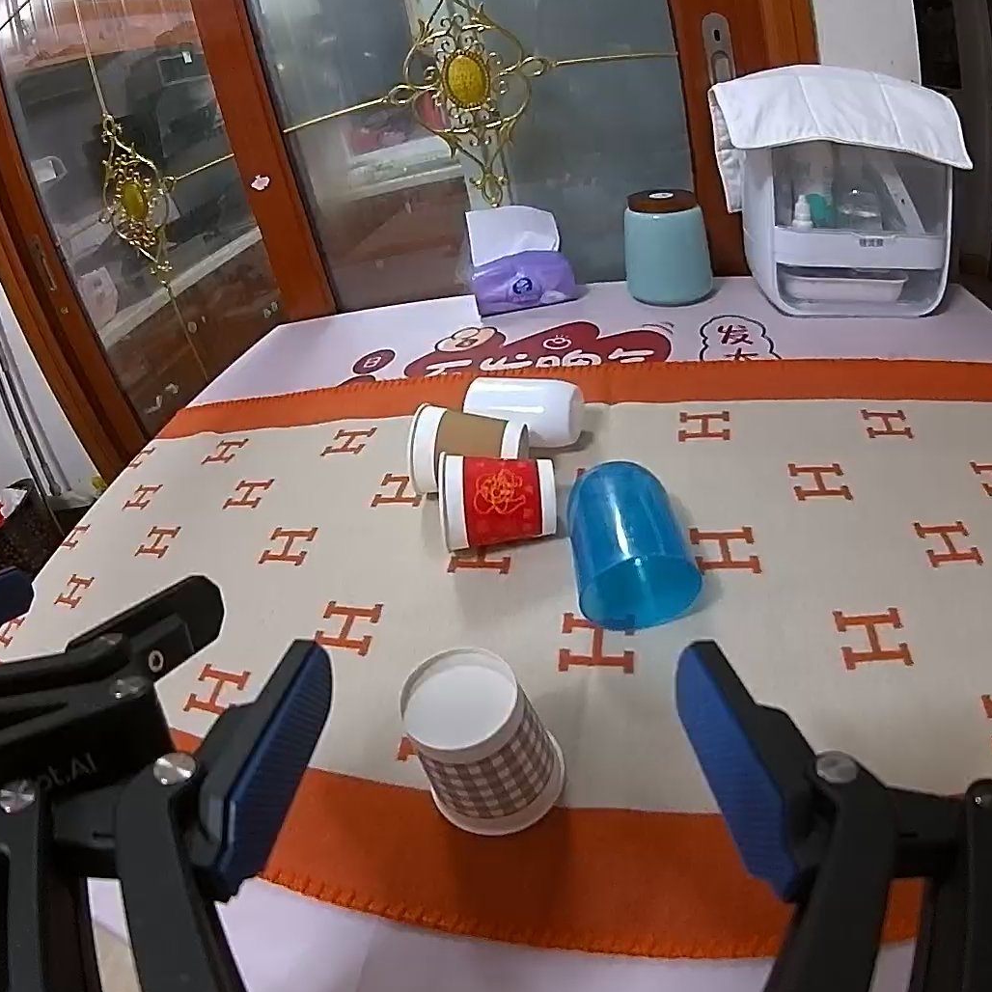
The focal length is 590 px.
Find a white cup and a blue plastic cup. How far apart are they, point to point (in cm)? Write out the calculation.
White cup: pixel (526, 410), depth ~ 48.0 cm
Blue plastic cup: pixel (632, 545), depth ~ 32.5 cm
Gap across the image ~ 11.1 cm
Depth gap = 48.0 - 32.5 = 15.5 cm
Distance = sqrt(gap across the image**2 + depth gap**2) = sqrt(11.1**2 + 15.5**2) = 19.1 cm
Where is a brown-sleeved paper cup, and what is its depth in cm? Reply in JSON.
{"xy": [465, 439], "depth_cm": 44.8}
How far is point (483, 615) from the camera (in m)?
0.385
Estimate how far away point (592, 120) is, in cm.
69.8
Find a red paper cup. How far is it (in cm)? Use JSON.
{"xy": [497, 502], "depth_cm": 39.5}
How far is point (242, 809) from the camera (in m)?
0.072
